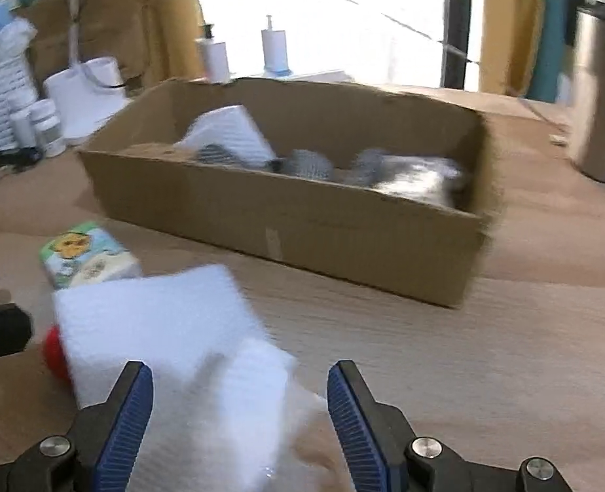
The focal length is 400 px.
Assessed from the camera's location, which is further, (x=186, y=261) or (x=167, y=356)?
(x=186, y=261)

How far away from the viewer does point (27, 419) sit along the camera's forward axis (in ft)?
0.522

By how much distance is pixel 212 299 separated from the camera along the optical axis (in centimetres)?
21.3

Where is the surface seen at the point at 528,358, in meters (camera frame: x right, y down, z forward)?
(0.124, 0.058, 0.187)

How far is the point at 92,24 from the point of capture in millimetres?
416

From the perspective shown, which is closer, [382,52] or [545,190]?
[545,190]

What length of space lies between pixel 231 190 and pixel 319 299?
77 mm

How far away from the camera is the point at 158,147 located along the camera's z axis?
263 millimetres

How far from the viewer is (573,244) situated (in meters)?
0.253

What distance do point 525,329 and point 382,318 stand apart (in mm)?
86

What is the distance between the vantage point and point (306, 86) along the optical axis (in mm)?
289

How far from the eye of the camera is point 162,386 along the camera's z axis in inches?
6.65

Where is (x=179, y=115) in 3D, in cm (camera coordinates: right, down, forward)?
(-10.7, -11.8, 33.6)

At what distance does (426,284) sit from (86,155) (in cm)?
22.3

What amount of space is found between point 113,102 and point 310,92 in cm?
28.2

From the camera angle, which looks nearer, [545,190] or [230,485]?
[230,485]

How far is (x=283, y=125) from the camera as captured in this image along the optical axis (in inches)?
12.35

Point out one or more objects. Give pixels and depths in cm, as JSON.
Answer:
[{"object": "pack", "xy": [88, 260], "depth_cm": 21.4}, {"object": "pale wooden table", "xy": [539, 391], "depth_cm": 17.2}, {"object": "towel", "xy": [192, 397], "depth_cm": 16.9}, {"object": "ball", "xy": [54, 352], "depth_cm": 16.6}, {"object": "box", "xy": [297, 221], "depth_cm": 20.9}]
